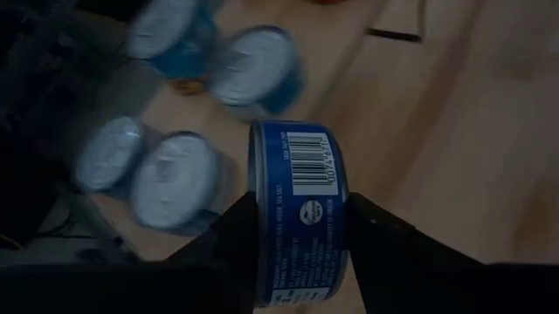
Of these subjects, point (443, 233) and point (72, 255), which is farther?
point (72, 255)

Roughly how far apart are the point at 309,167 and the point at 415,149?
27.8cm

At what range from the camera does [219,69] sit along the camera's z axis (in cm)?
25.8

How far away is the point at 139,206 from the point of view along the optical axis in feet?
0.740

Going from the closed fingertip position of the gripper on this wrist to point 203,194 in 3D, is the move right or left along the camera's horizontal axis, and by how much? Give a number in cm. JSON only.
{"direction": "left", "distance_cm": 6.7}

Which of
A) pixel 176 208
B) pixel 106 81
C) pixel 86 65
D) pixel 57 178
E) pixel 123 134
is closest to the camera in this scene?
pixel 176 208

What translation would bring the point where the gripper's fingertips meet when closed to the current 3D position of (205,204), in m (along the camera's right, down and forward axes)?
(-0.065, 0.014, 0.096)

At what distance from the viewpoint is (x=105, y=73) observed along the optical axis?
2.305 metres

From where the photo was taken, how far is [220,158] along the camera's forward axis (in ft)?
0.756

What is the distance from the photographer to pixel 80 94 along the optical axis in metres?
2.324

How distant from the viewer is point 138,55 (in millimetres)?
269

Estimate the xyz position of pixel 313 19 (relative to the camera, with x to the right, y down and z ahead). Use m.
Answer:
(0.031, -0.138, 0.277)

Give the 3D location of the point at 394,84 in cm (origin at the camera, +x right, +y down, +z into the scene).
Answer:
(15.2, -10.2, 37.9)

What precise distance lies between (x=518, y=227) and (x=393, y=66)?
0.790 ft

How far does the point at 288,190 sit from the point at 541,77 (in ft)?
1.222

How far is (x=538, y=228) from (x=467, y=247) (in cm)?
6.2

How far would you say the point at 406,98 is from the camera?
36.5 cm

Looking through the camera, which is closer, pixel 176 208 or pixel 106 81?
pixel 176 208

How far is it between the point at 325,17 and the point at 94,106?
240.6 cm

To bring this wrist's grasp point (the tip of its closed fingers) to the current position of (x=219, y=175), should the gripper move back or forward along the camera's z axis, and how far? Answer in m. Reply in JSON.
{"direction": "forward", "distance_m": 0.106}

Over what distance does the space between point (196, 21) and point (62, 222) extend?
6.887ft

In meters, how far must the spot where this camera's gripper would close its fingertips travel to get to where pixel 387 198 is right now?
0.244

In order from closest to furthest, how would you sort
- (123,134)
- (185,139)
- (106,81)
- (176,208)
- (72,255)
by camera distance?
(176,208) → (185,139) → (123,134) → (72,255) → (106,81)

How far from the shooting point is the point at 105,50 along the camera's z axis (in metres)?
2.485

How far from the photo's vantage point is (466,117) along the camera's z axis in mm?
325

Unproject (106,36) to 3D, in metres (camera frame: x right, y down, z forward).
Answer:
(-1.615, -1.139, 2.576)

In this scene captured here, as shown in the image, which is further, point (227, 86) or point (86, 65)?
point (86, 65)
